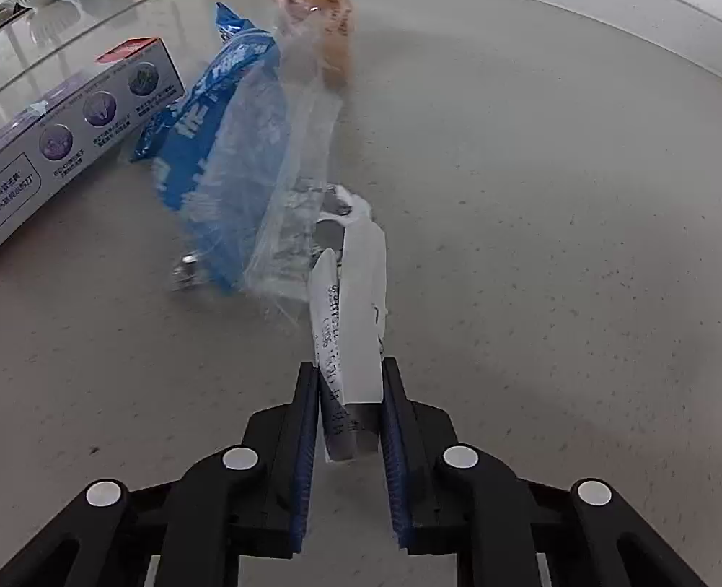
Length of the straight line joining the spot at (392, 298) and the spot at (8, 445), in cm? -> 15.6
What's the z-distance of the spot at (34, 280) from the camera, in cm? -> 16.3
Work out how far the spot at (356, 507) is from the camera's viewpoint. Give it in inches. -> 4.5
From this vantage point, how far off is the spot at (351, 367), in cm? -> 11.3
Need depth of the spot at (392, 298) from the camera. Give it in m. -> 0.154
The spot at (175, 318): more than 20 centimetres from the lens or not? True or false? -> False
